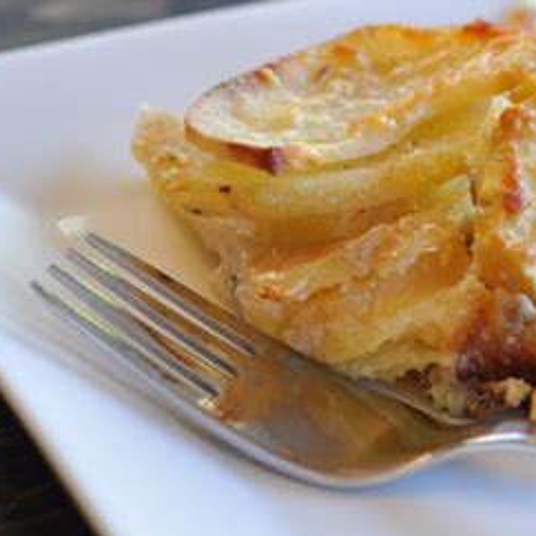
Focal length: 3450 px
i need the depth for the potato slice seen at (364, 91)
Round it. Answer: 19 inches
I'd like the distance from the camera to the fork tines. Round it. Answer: 18 inches
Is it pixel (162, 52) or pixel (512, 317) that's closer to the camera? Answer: pixel (512, 317)
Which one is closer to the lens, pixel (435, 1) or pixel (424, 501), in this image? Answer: pixel (424, 501)
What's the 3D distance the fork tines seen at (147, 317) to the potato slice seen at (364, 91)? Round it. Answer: 2 inches
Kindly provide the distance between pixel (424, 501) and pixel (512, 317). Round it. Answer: 1 inch
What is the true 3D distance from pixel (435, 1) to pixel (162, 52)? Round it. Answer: 2 inches
